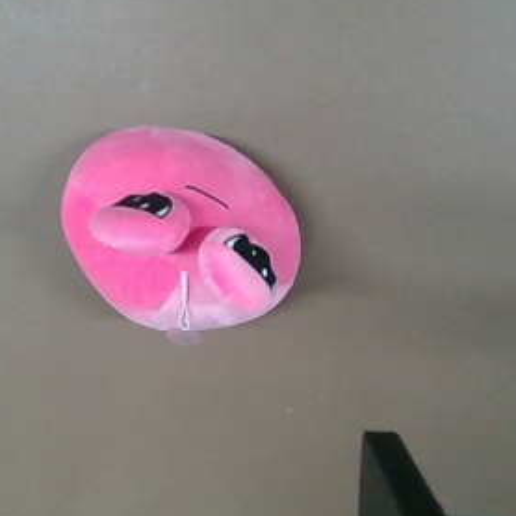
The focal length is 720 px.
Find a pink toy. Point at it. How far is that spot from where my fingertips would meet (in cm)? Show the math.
Where the fingertips would meet: pixel (149, 476), depth ≈ 16.4 cm
Pink toy: pixel (180, 229), depth ≈ 44.6 cm
Forward = object depth - fingertip depth = 44.6 - 16.4 = 28.2 cm
Right of the fingertips ≈ 0.2 cm
Down from the fingertips ≈ -4.7 cm
Straight-line distance = sqrt(forward^2 + right^2 + down^2) = sqrt(28.2^2 + 0.2^2 + (-4.7)^2) = 28.6 cm
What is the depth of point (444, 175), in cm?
58.5
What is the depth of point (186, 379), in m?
0.634
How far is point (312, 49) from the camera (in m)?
0.579
